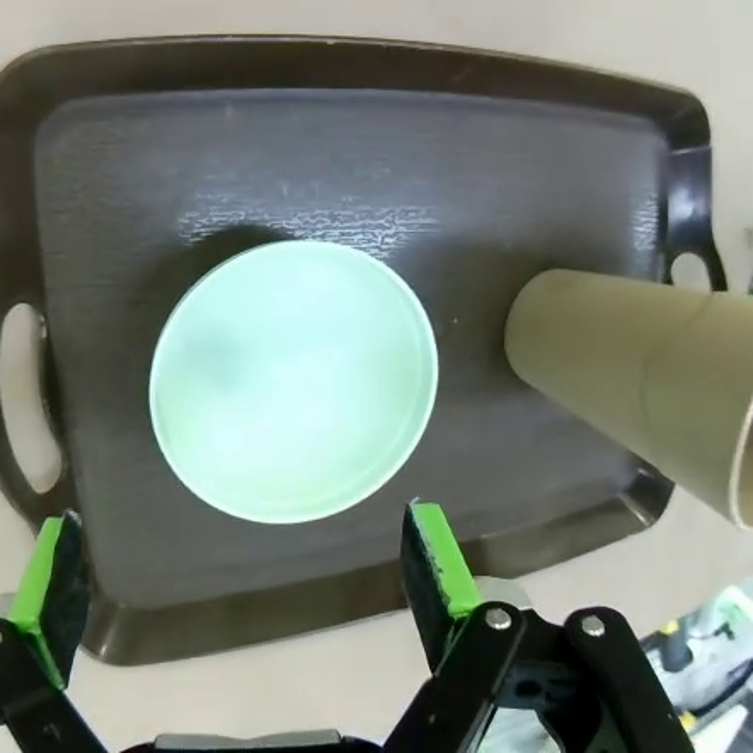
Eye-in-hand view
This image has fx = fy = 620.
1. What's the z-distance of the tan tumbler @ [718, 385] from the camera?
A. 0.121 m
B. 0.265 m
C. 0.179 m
C
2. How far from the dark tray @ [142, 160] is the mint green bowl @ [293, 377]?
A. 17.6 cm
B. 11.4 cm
B
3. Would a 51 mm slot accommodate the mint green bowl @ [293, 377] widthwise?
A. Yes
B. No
B
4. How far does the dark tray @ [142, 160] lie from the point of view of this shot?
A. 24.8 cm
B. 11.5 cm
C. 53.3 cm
A
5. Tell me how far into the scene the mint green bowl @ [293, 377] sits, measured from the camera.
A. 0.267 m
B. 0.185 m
A
